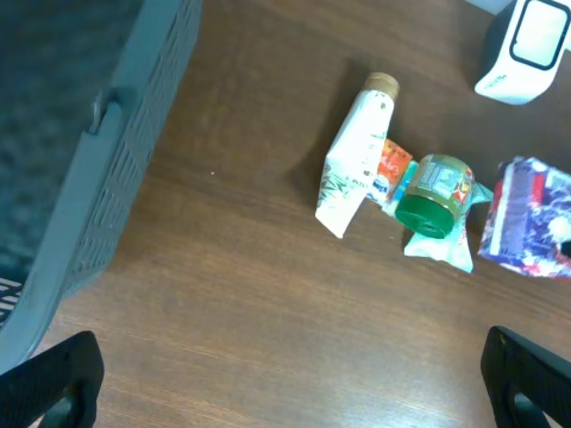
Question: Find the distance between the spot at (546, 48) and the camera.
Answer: around 505 mm

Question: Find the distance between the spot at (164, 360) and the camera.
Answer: around 437 mm

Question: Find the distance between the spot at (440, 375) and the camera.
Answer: around 495 mm

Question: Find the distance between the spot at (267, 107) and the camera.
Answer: around 497 mm

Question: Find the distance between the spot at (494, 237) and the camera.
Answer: around 462 mm

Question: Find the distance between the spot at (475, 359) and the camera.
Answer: around 506 mm

